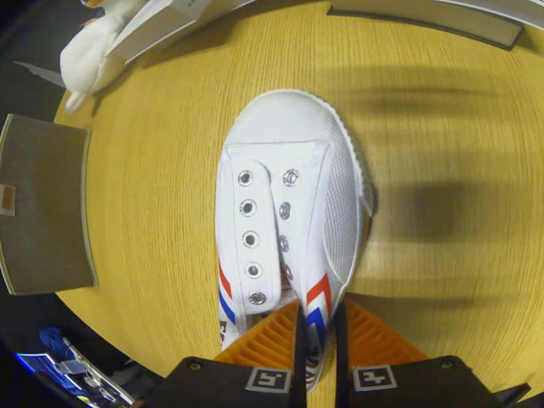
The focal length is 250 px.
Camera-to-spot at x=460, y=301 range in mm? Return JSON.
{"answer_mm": 126}

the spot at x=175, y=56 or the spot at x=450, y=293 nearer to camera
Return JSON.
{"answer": "spot at x=450, y=293"}

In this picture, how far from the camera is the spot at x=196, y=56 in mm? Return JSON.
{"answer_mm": 226}

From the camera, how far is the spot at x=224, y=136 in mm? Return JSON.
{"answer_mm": 203}

